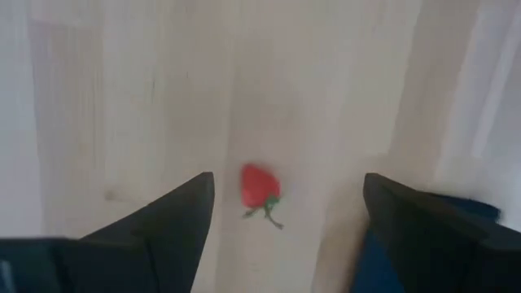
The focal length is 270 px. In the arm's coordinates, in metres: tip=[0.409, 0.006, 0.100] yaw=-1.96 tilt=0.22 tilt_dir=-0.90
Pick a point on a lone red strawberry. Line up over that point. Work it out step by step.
Lone red strawberry: at (258, 186)
Spot straight below the gripper: (257, 146)
Error right in the image ≈ -0.001 m
Error up in the image ≈ -0.026 m
Image right, in the arm's axes = (cos(yaw), sin(yaw)) = (cos(-1.96), sin(-1.96)) = (-0.379, -0.925)
Image up, in the arm's axes = (-sin(yaw), cos(yaw)) = (0.925, -0.379)
Move = error right × image right + error up × image up = -0.001 × (-0.379, -0.925) + (-0.026) × (0.925, -0.379) = (-0.024, 0.011) m
Target = tip + move = (0.409, 0.006) + (-0.024, 0.011) = (0.385, 0.017) m
Length of the move = √((-0.024)² + 0.011²) = 0.026 m
Lined up already (within 0.02 m)? 0.026 ≥ 0.02, so no
